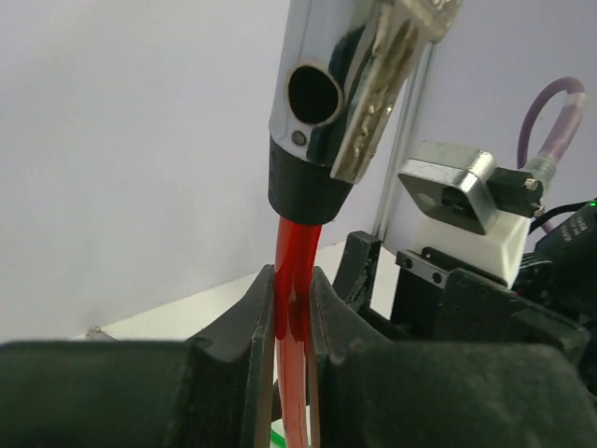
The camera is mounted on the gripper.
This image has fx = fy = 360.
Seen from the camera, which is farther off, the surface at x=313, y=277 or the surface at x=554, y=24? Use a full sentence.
Of the surface at x=313, y=277 and the surface at x=554, y=24, the camera is farther from the surface at x=554, y=24.
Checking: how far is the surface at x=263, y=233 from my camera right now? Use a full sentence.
The range from the camera to the surface at x=263, y=233 is 73.6 cm.
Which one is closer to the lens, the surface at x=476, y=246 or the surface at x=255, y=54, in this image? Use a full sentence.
Comparing the surface at x=476, y=246 with the surface at x=255, y=54, the nearer to the camera is the surface at x=476, y=246.
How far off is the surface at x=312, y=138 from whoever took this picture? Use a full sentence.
The surface at x=312, y=138 appears at a camera distance of 7.6 cm.
